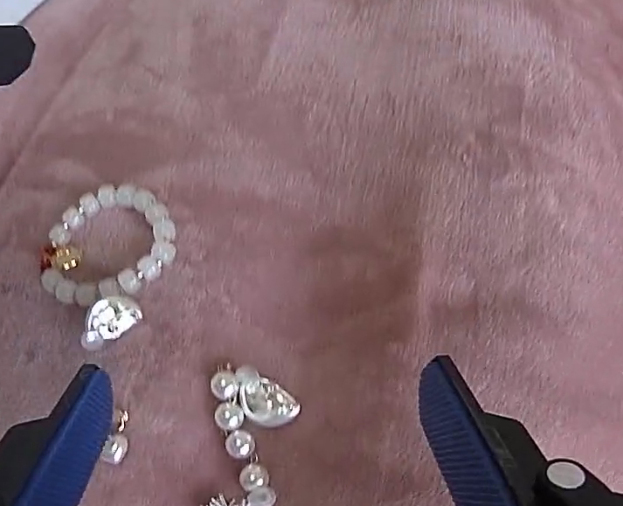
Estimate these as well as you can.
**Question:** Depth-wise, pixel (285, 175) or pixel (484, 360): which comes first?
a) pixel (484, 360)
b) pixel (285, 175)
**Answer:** a

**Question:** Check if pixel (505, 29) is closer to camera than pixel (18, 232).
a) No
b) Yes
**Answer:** a

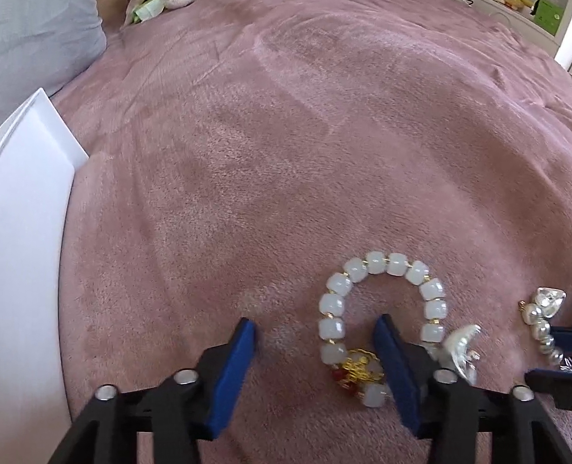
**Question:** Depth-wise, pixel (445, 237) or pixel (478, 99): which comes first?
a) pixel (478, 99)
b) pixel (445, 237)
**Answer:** b

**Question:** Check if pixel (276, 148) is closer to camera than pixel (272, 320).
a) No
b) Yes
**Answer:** a

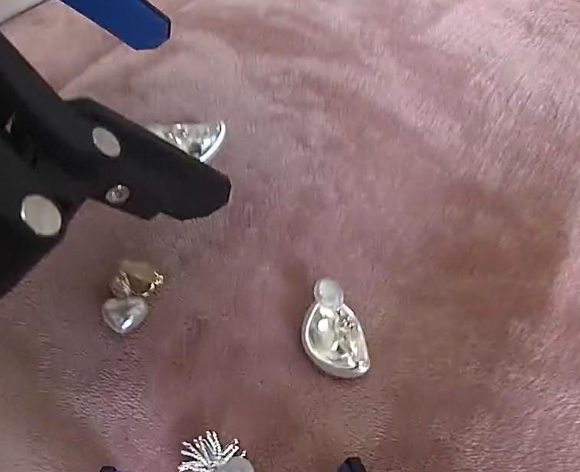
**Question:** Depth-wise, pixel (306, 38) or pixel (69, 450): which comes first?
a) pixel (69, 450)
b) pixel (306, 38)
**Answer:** a

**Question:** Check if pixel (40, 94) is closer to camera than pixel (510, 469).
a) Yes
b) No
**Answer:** a

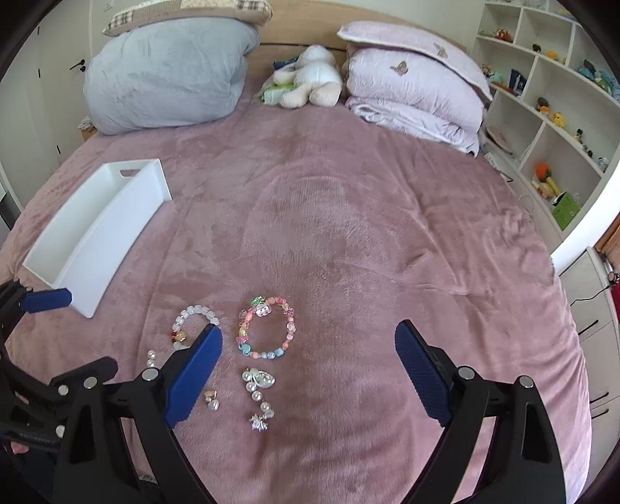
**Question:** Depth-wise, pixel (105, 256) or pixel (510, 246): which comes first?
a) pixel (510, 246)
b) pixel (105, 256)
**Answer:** b

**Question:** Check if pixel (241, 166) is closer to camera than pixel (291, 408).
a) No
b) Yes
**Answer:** a

